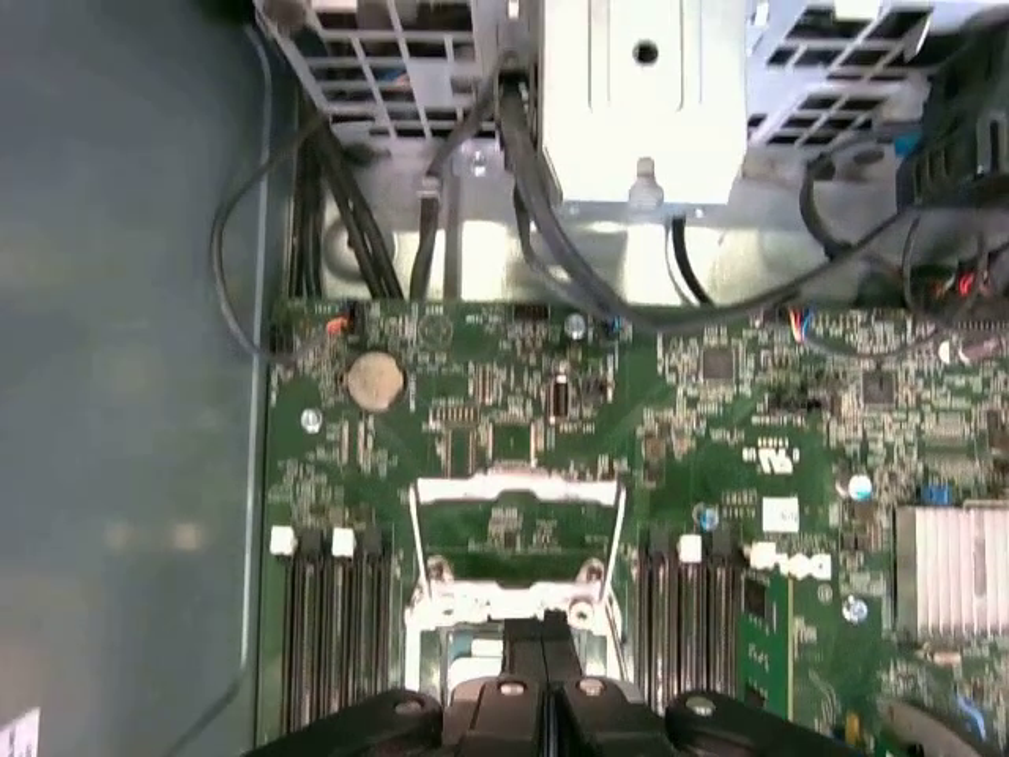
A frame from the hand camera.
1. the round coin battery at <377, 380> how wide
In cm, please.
Something like 2.1 centimetres.
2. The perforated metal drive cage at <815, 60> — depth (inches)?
Somewhere near 7.1 inches.
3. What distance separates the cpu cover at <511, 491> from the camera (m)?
Its depth is about 0.217 metres.
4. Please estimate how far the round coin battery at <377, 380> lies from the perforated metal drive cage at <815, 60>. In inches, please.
Roughly 6.6 inches in a straight line.
